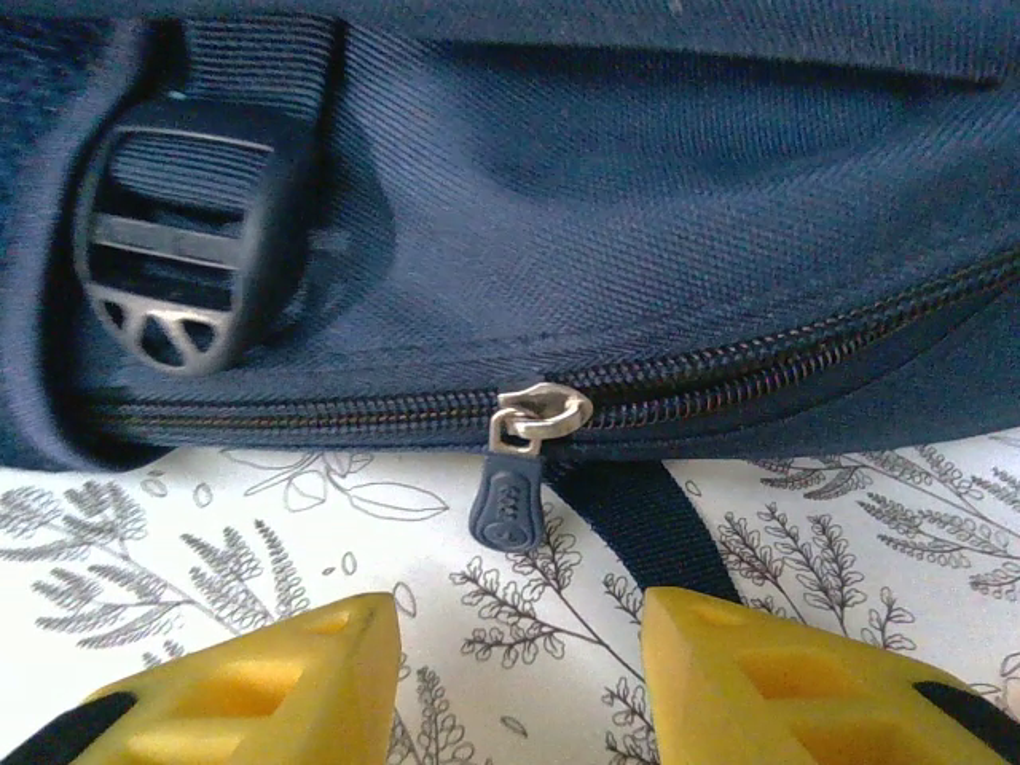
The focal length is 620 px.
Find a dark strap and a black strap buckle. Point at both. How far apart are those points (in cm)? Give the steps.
Dark strap: pixel (636, 528), depth ≈ 12.1 cm
Black strap buckle: pixel (176, 255), depth ≈ 8.6 cm
Offset in the image plane ≈ 8.4 cm
Depth offset = 12.1 - 8.6 = 3.5 cm
Total distance = √(offset in the image plane² + depth offset²) = √(8.4² + 3.5²) = 9.1 cm
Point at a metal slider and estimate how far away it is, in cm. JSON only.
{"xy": [539, 410], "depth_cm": 9.2}
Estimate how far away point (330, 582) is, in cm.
11.7
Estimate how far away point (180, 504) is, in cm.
12.5
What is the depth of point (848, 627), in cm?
11.8
